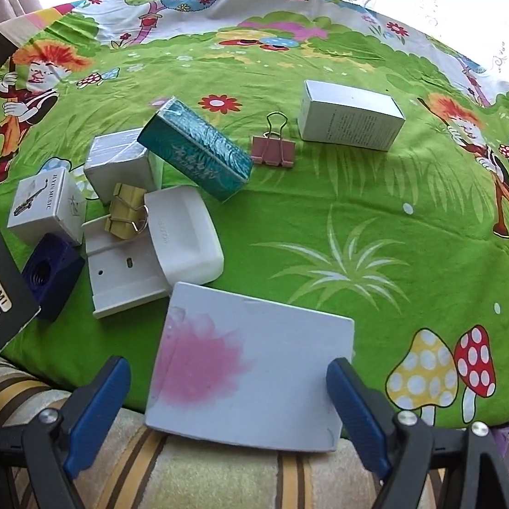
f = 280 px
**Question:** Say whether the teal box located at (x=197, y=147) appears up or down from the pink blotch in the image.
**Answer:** up

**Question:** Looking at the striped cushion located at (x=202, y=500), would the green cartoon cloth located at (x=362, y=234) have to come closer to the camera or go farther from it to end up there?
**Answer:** closer

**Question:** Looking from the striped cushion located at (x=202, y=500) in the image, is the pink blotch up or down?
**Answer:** up

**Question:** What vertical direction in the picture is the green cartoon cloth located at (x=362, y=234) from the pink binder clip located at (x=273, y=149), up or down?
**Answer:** down

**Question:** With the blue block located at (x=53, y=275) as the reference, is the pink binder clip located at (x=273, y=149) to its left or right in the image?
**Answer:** right

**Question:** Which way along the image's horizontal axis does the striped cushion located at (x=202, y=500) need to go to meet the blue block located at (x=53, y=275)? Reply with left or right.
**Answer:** left

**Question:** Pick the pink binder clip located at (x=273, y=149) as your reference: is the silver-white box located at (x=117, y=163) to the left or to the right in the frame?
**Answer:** left

